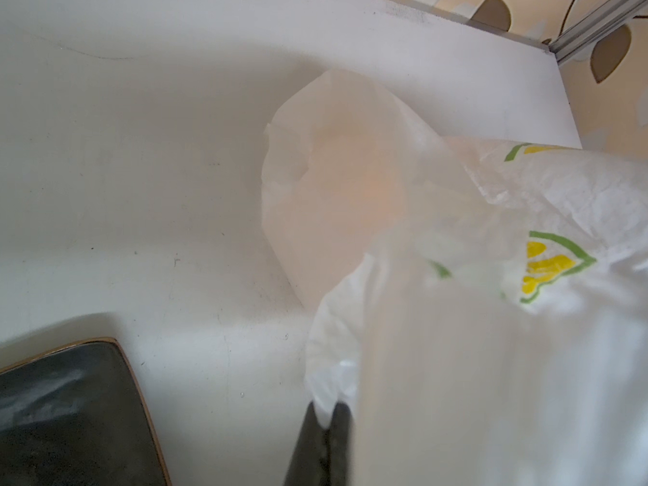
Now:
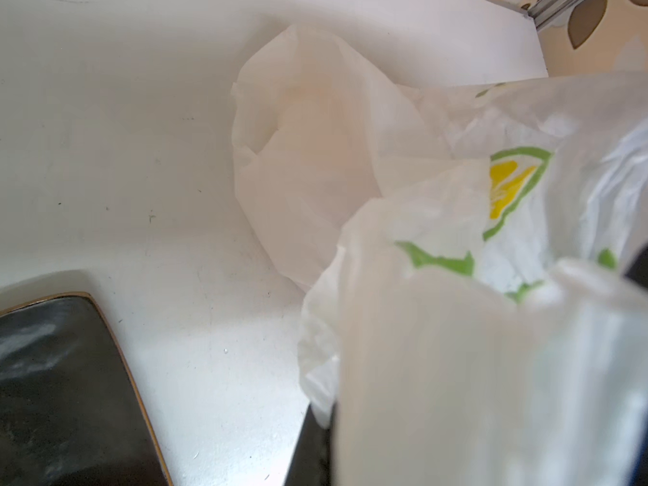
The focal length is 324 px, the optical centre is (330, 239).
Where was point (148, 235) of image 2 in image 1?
[172, 277]
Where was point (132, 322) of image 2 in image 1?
[153, 365]
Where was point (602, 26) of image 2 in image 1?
[627, 61]
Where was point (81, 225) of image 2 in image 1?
[111, 269]
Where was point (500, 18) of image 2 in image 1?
[520, 55]
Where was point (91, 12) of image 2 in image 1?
[130, 67]
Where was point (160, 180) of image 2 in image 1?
[186, 224]
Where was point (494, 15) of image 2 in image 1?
[514, 53]
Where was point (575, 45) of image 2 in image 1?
[599, 79]
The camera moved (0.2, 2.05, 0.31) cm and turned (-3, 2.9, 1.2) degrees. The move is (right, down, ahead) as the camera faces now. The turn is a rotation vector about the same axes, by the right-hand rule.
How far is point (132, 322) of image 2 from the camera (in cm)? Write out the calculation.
Same point in image 1: (153, 365)
Lens distortion: small, but non-square pixels can throw off triangulation
Estimated depth ≈ 22.8 cm
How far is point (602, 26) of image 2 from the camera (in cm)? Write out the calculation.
Same point in image 1: (627, 61)
Lens distortion: small, but non-square pixels can throw off triangulation
Estimated depth ≈ 57.0 cm
